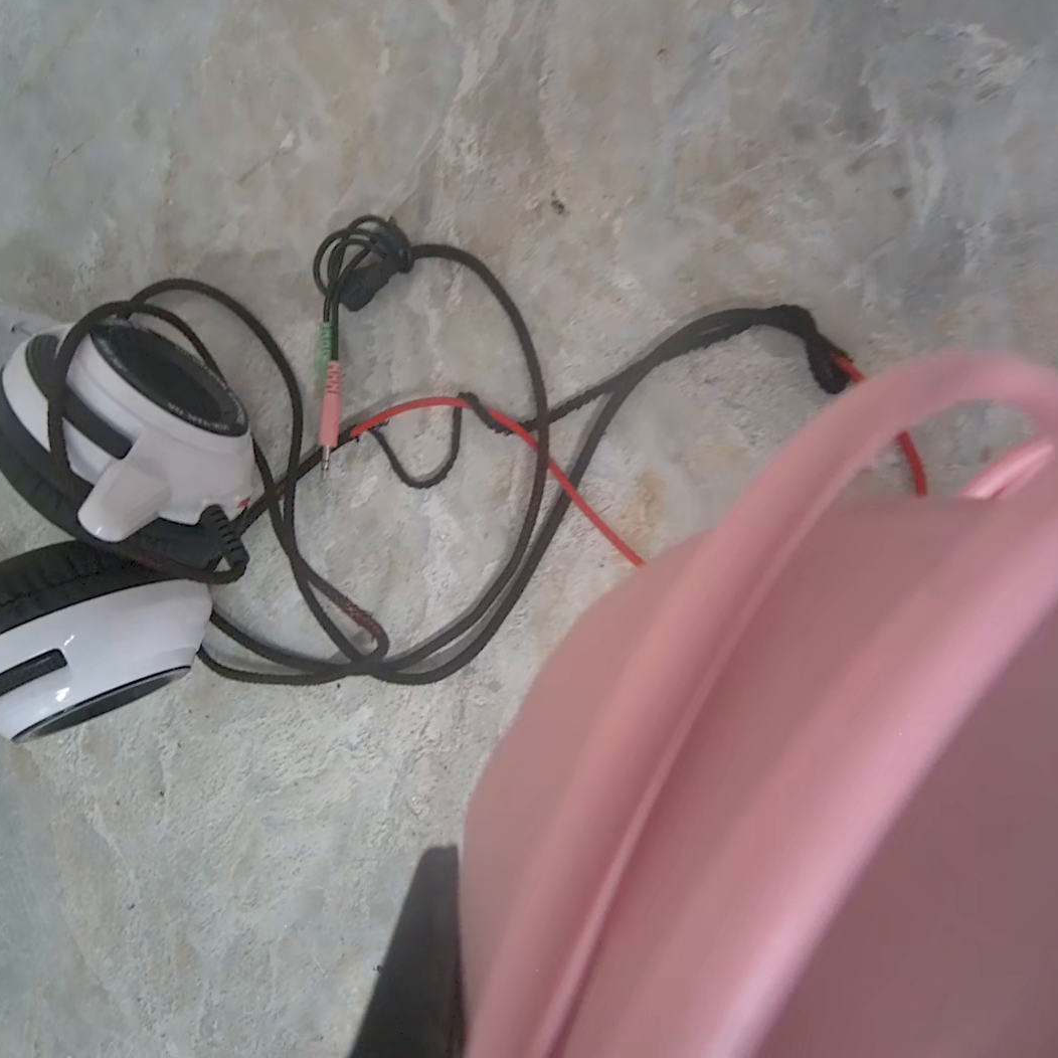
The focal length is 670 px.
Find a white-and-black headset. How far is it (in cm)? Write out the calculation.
Location: (72, 628)
Opposite edges: (13, 738), (68, 366)
Size in the image = √((68 − 13)² + (738 − 366)²) = 376 px
Actual size ≈ 12.6 cm
Distance = focal length × actual size ÷ size in the image = 670 × 12.6 ÷ 376 = 22.5 cm
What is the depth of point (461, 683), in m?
0.29
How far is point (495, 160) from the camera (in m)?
0.28
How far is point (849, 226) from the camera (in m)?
0.25
